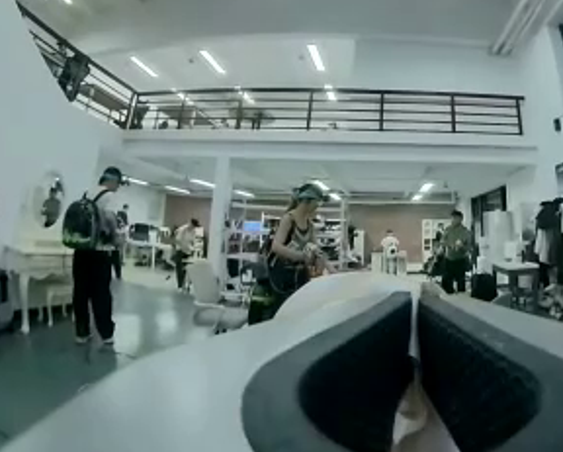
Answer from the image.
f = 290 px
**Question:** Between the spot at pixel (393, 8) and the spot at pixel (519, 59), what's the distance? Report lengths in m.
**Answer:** It comes to 2.63m.

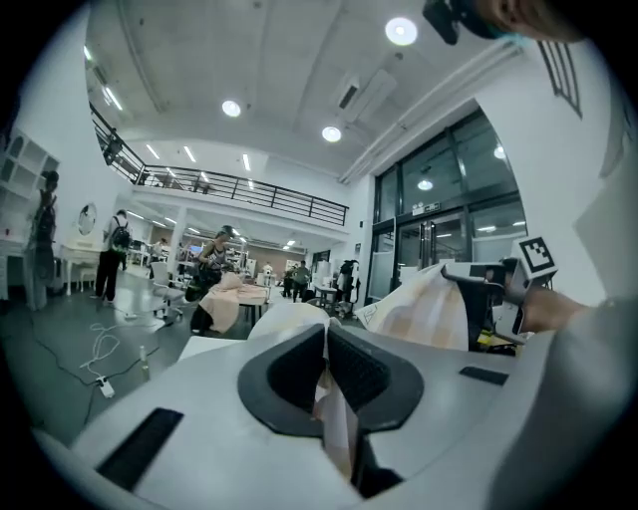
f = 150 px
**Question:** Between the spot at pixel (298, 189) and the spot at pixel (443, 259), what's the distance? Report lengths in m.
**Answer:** It comes to 4.59m.

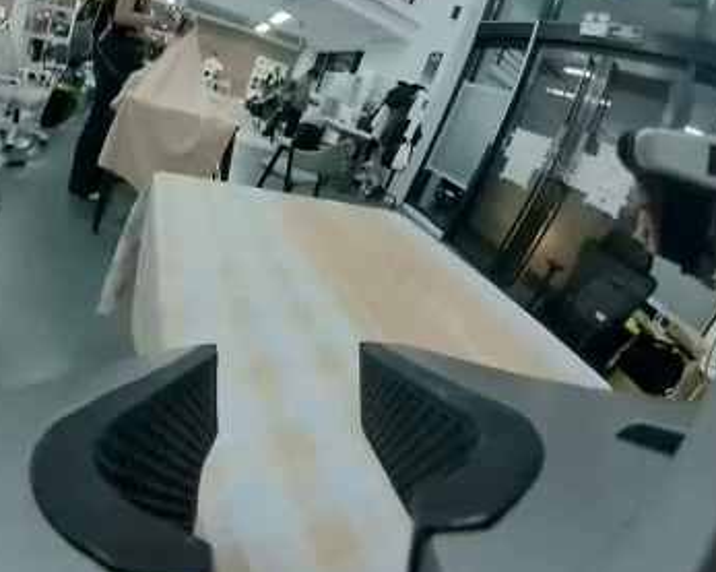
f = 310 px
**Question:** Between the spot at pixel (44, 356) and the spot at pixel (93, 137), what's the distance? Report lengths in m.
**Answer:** It comes to 1.18m.

